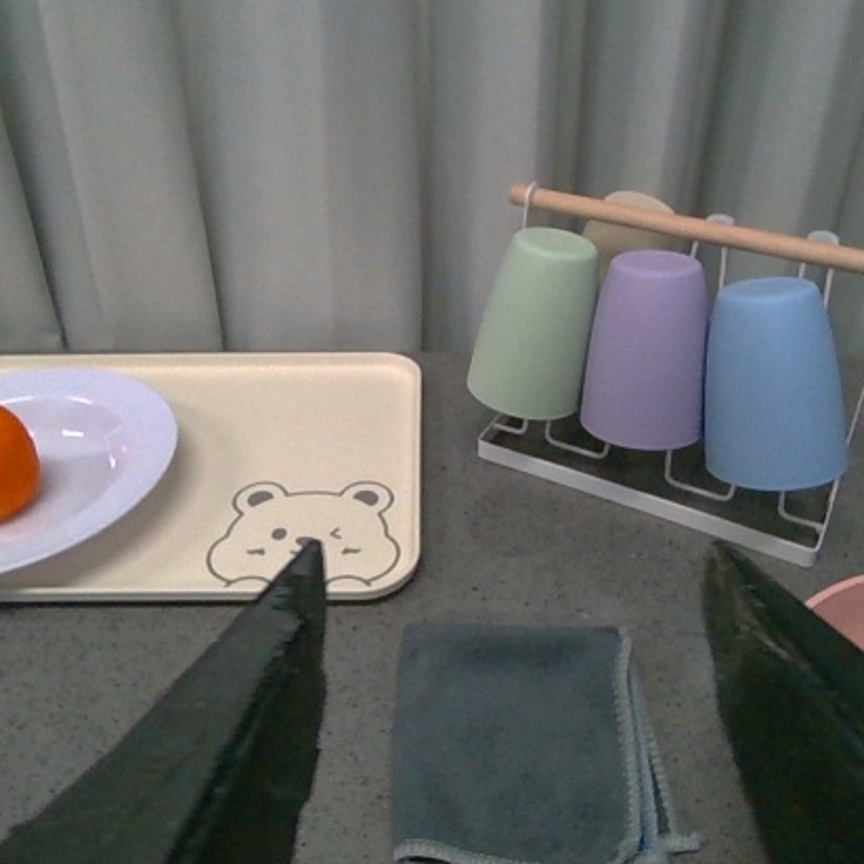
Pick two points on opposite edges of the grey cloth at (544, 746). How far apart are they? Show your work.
Real span: about 12.1 cm
Edges: (393, 746), (653, 746)
Span in the image = 653 - 393 = 260 px
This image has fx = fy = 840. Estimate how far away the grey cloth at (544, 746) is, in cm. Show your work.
Depth = focal length * real span / span in the image = 840 * 12.1 / 260 = 39.1 cm
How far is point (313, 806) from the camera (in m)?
0.371
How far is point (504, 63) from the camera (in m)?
0.620
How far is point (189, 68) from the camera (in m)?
0.623
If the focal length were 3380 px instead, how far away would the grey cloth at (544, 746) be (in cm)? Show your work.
Depth = focal length * real span / span in the image = 3380 * 12.1 / 260 = 157.3 cm
